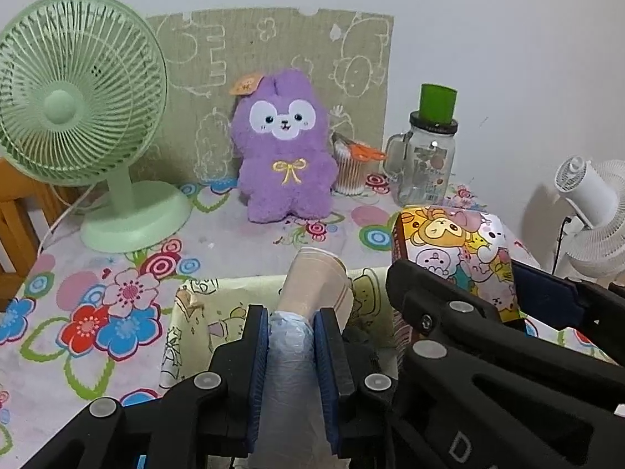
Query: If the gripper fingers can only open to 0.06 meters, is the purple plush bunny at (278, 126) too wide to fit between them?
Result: Yes.
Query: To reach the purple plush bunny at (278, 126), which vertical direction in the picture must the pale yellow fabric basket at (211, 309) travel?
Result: Up.
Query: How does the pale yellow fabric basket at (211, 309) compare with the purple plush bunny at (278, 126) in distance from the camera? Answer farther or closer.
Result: Closer.
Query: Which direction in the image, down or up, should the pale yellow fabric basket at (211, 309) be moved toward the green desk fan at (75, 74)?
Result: Up.
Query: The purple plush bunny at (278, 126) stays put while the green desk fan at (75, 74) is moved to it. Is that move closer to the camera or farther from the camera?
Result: Farther.
